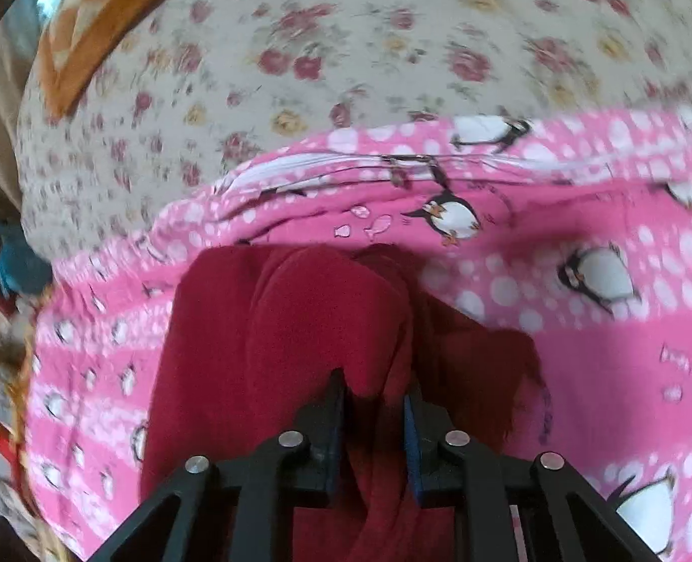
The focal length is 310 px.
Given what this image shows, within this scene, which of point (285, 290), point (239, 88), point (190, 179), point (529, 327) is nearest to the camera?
point (285, 290)

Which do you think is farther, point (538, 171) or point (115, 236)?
point (115, 236)

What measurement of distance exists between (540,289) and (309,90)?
210 millimetres

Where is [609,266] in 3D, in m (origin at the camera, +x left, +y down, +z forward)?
(-0.157, -0.012, 0.137)

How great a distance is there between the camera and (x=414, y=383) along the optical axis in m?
0.099

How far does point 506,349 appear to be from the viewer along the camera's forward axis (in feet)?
0.420

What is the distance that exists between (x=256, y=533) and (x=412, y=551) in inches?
2.77

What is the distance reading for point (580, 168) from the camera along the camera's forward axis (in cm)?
14.3

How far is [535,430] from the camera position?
0.374 ft

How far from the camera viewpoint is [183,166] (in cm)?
26.4

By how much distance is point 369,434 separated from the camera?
0.309ft

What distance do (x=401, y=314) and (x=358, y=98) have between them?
16.8 cm

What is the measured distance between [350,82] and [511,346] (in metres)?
0.200

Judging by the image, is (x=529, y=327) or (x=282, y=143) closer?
(x=529, y=327)

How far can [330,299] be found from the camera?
11.1 centimetres

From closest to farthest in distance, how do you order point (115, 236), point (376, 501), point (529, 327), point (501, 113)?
point (376, 501) → point (529, 327) → point (501, 113) → point (115, 236)

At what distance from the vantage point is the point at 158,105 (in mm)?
235

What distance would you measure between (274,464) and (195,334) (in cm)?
11.3

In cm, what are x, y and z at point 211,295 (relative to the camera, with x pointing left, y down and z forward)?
(7.7, 0.7, 16.6)

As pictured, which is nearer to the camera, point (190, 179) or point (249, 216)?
point (249, 216)

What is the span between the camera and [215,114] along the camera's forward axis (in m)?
0.230

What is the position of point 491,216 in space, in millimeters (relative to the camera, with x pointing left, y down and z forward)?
(-93, -43, 182)

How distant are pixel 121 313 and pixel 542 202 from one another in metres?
0.548
